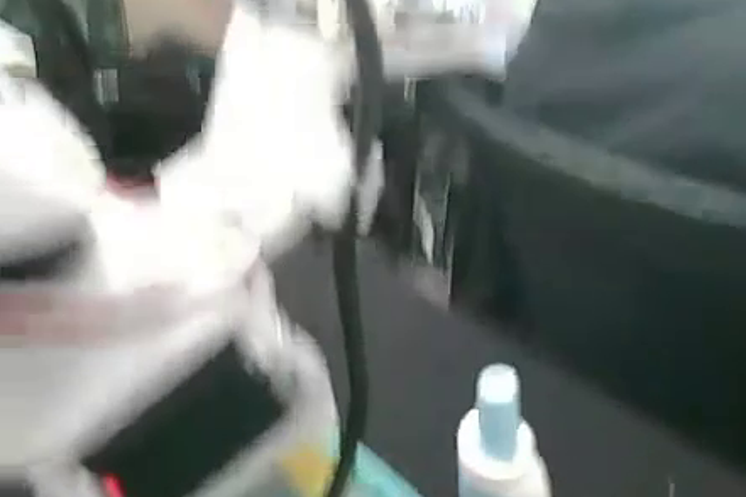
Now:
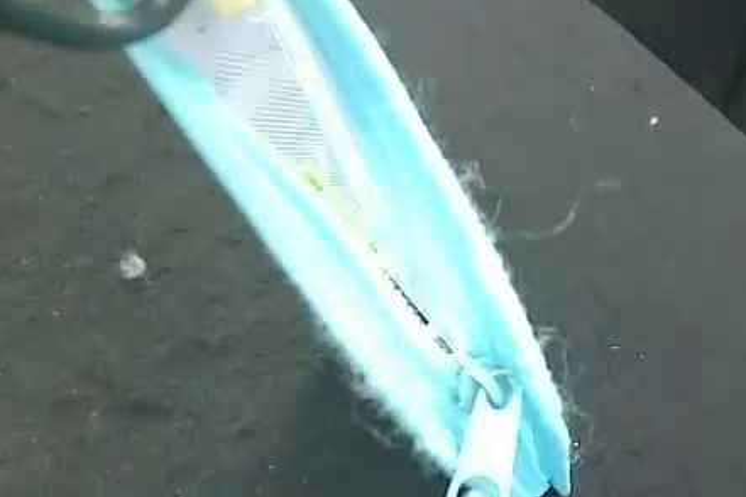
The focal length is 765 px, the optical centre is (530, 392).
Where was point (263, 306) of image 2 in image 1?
out of view
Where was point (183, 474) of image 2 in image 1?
out of view
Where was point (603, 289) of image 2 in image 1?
out of view
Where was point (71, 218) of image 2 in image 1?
out of view
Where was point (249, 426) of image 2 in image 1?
out of view
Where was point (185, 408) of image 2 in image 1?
out of view
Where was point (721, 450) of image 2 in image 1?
out of view
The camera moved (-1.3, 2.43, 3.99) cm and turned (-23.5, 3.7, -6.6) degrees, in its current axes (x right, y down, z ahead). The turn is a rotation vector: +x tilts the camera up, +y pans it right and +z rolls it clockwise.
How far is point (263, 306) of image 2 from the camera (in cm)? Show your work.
Same point in image 1: out of view, so can't triangulate
Depth: about 30.3 cm
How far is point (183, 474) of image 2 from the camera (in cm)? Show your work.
Same point in image 1: out of view, so can't triangulate
Depth: about 26.3 cm
